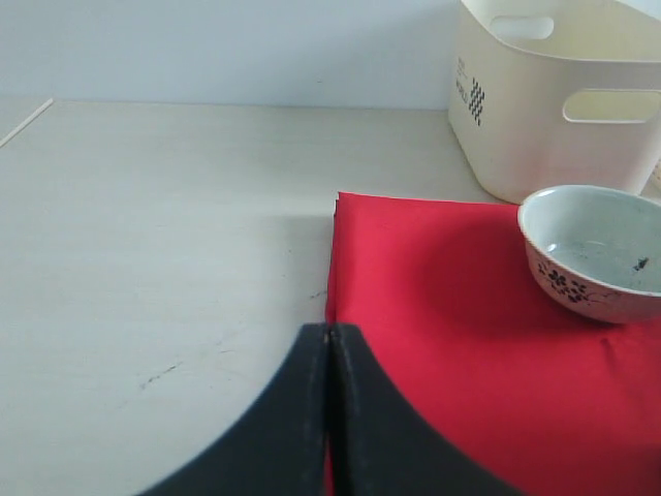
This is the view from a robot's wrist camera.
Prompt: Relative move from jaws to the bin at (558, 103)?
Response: Right: 18.1 centimeters / up: 1.9 centimeters / forward: 31.5 centimeters

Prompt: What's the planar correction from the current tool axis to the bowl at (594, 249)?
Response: Right: 19.3 centimeters / down: 7.7 centimeters

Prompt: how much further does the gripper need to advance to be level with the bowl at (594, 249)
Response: 24.5 centimeters

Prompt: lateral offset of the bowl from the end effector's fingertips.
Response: Right: 19.3 centimeters

